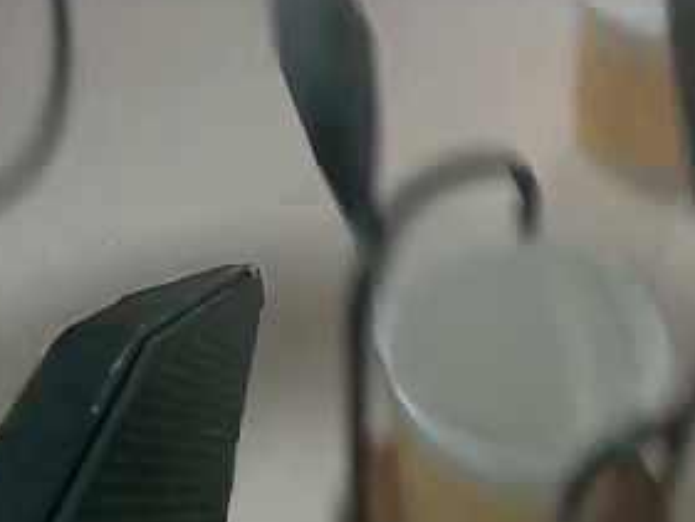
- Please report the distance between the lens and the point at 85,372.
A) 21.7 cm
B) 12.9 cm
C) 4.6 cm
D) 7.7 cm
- D) 7.7 cm
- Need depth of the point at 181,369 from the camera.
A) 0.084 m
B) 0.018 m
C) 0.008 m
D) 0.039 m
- A) 0.084 m
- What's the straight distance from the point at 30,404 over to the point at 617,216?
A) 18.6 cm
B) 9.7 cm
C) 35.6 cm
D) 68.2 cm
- C) 35.6 cm
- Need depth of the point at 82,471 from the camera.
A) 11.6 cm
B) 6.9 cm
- B) 6.9 cm
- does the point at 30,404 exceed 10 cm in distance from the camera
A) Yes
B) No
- B) No
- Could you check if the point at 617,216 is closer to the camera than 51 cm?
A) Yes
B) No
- A) Yes
